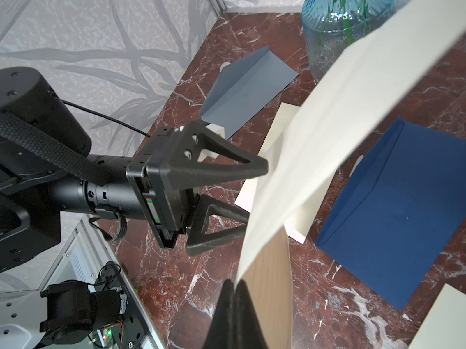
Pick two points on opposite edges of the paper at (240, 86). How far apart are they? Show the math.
Physical span ~ 12.2 cm
Edge pixels: (223, 67), (261, 108)
Span in the image = sqrt((261 - 223)**2 + (108 - 67)**2) = 56 px
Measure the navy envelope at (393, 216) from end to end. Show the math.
Physical span ~ 22.1 cm
Edge pixels: (354, 275), (450, 135)
Span in the image = sqrt((450 - 354)**2 + (275 - 135)**2) = 170 px
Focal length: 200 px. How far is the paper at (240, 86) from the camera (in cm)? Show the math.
Distance = focal length * physical span / span in the image = 200 * 12.2 / 56 = 43.6 cm
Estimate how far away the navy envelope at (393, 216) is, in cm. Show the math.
Distance = focal length * physical span / span in the image = 200 * 22.1 / 170 = 26.0 cm
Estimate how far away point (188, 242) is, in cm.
19.5
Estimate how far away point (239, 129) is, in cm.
43.9
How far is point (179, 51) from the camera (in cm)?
61.9
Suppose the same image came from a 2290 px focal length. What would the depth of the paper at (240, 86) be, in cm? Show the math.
Distance = focal length * physical span / span in the image = 2290 * 12.2 / 56 = 498.9 cm
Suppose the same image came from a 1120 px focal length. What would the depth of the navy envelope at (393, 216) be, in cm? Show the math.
Distance = focal length * physical span / span in the image = 1120 * 22.1 / 170 = 145.6 cm
